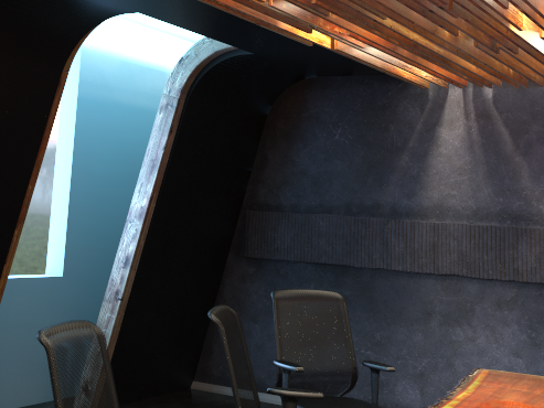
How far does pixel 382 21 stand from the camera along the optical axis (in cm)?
615

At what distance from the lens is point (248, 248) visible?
992 cm

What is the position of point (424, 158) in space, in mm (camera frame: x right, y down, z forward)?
(1382, -430, 9167)

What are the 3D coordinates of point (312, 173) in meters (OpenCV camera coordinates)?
(0.39, -0.30, 9.66)

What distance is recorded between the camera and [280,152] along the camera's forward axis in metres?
9.81

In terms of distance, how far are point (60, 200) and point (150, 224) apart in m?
1.02

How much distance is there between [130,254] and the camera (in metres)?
8.59

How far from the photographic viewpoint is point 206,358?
10121mm

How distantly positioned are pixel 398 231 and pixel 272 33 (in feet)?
8.95

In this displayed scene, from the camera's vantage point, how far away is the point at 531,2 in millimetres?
5428

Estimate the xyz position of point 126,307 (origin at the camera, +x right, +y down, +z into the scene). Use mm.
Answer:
(-1266, 877, 8717)

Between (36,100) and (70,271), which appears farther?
(70,271)

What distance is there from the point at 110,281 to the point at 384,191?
264 centimetres

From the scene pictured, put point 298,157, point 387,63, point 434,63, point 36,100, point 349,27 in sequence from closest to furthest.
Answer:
point 349,27, point 36,100, point 434,63, point 387,63, point 298,157

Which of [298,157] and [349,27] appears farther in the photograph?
[298,157]

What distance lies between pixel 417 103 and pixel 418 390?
249 centimetres

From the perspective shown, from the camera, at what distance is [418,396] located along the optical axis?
9.17 meters

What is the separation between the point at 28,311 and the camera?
8613 mm

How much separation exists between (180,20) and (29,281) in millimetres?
2995

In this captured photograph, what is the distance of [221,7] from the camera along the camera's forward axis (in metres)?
5.83

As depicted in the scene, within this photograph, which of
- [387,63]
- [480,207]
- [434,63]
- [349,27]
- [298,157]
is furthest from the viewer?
[298,157]

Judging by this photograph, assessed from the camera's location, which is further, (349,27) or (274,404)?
(274,404)

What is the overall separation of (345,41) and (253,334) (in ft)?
12.8
